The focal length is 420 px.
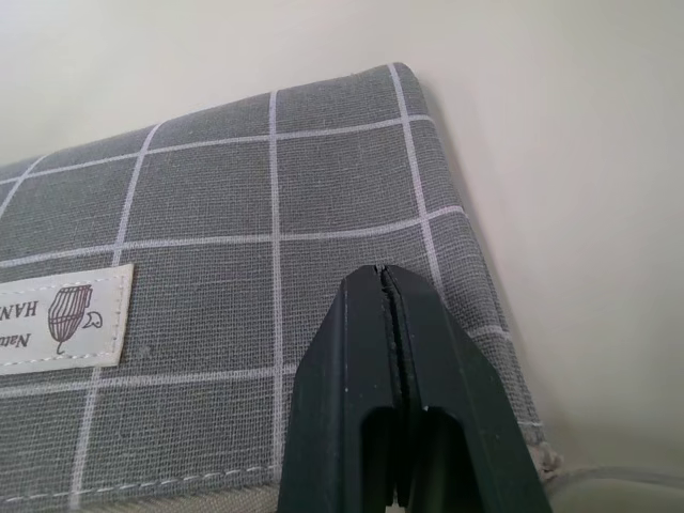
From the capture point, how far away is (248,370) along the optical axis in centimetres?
9.5

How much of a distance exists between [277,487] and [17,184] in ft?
0.440

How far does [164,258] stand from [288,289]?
36mm

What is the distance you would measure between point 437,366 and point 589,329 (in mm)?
56

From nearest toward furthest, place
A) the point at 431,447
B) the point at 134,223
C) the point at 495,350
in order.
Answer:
the point at 431,447, the point at 495,350, the point at 134,223

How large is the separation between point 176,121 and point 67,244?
0.177ft

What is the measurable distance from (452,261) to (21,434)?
0.106 m

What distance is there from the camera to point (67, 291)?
112 millimetres

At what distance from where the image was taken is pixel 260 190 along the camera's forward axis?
0.396 feet

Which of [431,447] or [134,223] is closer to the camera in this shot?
[431,447]

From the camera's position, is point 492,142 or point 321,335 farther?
point 492,142

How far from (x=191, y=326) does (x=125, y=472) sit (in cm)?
3.3

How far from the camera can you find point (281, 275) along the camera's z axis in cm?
10.8

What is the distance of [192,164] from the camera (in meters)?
0.129

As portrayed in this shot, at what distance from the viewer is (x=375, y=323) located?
0.071m

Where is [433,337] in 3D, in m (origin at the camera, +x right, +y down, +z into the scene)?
(0.016, 0.013, 0.069)

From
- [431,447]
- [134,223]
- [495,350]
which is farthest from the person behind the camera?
[134,223]

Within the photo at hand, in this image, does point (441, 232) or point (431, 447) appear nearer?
point (431, 447)

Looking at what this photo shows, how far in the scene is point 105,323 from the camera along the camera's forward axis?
0.344 feet

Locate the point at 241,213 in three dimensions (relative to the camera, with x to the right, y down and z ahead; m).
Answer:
(-0.026, -0.012, 0.117)

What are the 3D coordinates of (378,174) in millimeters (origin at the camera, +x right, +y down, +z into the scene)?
(12, -23, 118)

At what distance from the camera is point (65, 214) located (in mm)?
128

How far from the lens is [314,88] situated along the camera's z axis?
0.140 m
